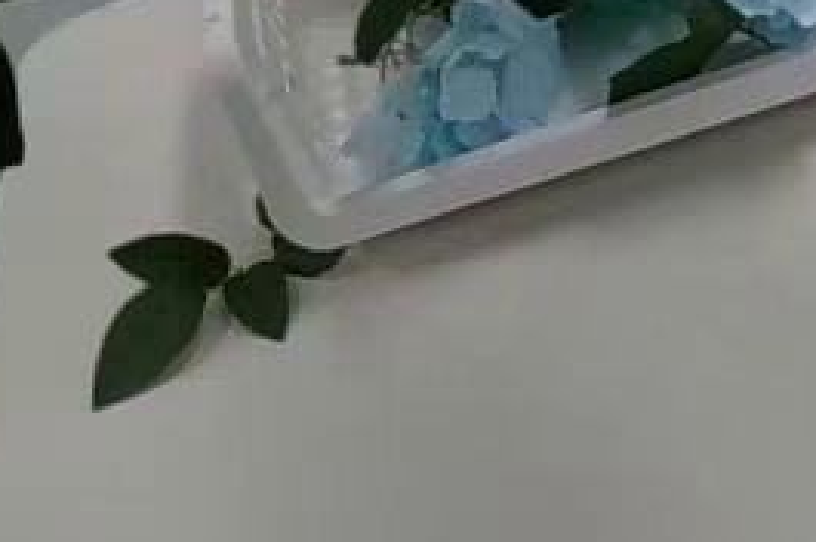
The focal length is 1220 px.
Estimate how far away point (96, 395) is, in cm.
56.9
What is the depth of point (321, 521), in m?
0.475
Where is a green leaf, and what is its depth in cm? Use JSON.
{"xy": [149, 337], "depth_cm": 57.6}
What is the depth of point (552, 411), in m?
0.485
